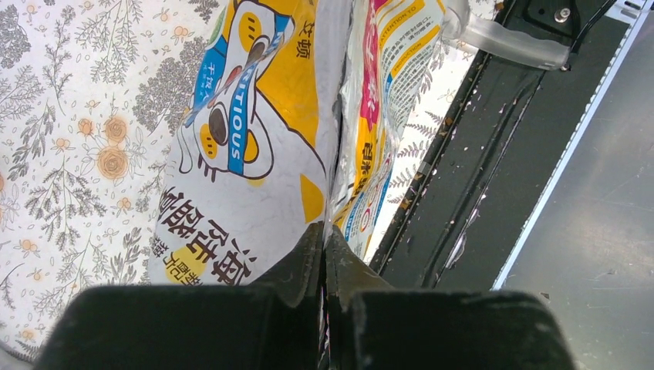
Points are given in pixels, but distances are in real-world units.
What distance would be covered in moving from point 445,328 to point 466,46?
0.41m

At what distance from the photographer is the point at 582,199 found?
1.207 feet

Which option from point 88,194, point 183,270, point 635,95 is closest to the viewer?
point 183,270

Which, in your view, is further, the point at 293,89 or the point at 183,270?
the point at 183,270

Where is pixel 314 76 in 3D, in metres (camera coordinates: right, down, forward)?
(-0.007, -0.052, 0.155)

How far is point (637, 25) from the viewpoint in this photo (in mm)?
354

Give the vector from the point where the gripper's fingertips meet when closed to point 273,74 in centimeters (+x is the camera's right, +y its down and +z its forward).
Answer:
(-2.6, -7.7, 1.9)

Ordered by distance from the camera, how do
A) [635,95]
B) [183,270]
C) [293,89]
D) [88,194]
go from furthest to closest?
[88,194] > [635,95] > [183,270] > [293,89]

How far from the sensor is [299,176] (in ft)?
0.56

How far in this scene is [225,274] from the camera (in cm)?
20.0

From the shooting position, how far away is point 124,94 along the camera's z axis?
1.308 feet

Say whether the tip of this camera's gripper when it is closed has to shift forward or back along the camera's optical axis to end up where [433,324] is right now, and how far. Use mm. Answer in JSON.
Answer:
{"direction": "back", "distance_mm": 118}

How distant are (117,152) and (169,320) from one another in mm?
448

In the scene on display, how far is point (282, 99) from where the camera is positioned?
6.56 inches

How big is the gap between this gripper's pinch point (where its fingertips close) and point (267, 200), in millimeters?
53

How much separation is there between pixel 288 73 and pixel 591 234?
1.285 ft

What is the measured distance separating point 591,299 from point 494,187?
0.17 m

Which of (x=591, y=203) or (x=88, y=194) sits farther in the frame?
(x=88, y=194)

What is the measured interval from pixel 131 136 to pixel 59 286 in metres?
0.21

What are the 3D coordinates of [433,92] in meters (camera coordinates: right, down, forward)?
(0.119, -0.109, 0.375)

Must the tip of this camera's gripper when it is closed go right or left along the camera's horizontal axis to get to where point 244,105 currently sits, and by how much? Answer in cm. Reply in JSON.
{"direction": "left", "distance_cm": 4.4}

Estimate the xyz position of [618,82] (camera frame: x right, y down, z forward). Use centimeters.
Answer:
(31.6, -11.5, 35.8)

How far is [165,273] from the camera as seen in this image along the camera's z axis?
212mm

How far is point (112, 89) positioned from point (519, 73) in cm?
47.5

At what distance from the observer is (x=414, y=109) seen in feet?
1.24

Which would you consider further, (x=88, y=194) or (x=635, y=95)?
(x=88, y=194)

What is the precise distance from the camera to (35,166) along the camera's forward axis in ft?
1.35
